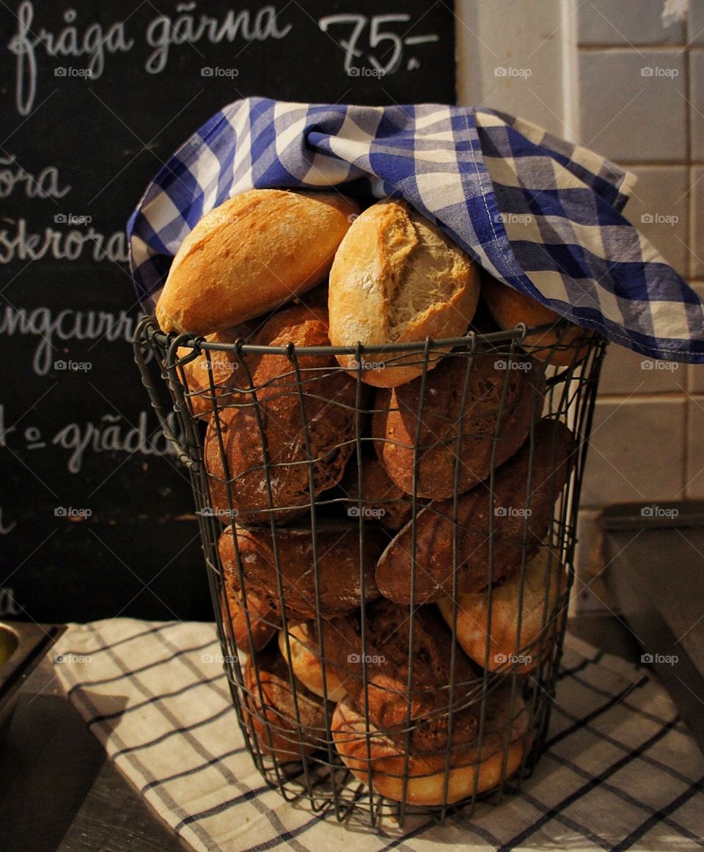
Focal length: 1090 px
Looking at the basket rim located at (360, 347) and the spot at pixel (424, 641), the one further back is the spot at pixel (424, 641).
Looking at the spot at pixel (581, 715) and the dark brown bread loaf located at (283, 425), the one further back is the spot at pixel (581, 715).
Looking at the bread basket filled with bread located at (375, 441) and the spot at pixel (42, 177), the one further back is the spot at pixel (42, 177).
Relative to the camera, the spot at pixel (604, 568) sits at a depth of 96.5 cm.
